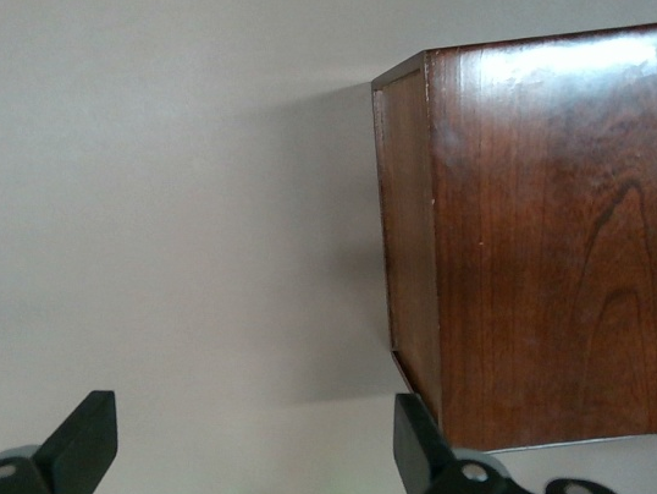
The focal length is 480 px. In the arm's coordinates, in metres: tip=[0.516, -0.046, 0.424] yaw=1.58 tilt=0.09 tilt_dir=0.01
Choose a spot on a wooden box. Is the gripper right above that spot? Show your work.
Wooden box: at (537, 235)
Where the gripper would land: (276, 228)
Gap right in the picture ≈ 0.213 m
Gap up in the picture ≈ 0.022 m
Picture right, in the arm's axes = (cos(yaw), sin(yaw)) = (cos(1.58), sin(1.58)) = (-0.009, 1.000)
Picture up, in the arm's axes = (-sin(yaw), cos(yaw)) = (-1.000, -0.009)
Move = gap right × picture right + gap up × picture up = 0.213 × (-0.009, 1.000) + 0.022 × (-1.000, -0.009) = (-0.024, 0.213) m
Goal = tip + move = (0.516, -0.046) + (-0.024, 0.213) = (0.492, 0.167) m
Distance to move = √((-0.024)² + 0.213²) = 0.214 m
Lined up (within 0.02 m)? 0.214 ≥ 0.02, so no
